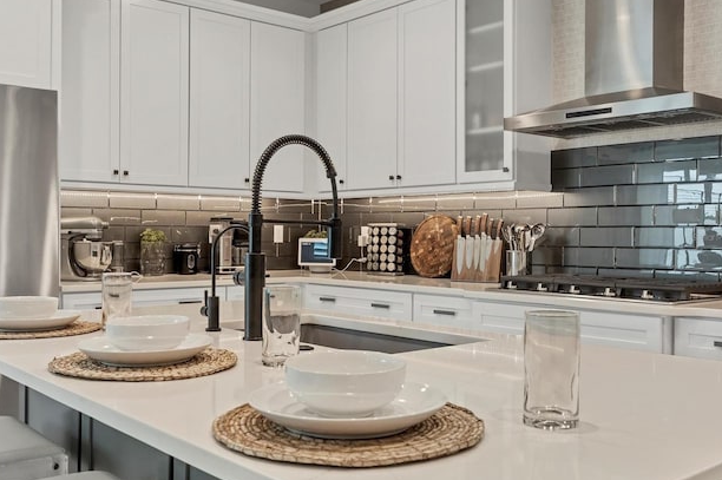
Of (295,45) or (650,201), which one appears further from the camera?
(295,45)

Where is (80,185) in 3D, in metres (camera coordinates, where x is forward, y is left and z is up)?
(4.22, 1.50, 0.29)

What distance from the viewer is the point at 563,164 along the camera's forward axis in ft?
13.6

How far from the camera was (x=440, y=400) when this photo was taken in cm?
104

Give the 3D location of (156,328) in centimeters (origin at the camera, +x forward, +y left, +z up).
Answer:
(147, 38, -17)

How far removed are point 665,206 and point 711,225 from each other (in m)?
0.24

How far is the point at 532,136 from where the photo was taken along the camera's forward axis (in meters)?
4.10

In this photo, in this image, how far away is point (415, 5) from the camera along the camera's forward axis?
4505 mm

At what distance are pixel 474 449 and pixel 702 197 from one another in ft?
9.68

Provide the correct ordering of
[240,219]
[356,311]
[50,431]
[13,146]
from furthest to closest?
[240,219] → [356,311] → [13,146] → [50,431]

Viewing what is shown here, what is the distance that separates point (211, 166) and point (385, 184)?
40.9 inches

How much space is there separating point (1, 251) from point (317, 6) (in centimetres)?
310

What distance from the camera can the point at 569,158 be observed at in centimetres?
412

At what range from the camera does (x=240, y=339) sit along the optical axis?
6.16 ft

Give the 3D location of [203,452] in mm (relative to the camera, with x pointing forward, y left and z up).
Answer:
(938, 187, -252)

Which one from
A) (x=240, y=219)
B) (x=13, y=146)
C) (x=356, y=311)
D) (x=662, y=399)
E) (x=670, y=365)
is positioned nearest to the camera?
(x=662, y=399)

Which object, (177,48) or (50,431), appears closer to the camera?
(50,431)

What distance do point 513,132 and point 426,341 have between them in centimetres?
216

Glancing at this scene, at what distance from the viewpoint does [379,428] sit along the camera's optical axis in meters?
0.94

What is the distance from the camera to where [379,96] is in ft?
15.5

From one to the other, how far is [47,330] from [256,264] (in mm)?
592

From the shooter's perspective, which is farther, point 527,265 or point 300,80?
point 300,80

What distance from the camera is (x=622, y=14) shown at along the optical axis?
3697 mm
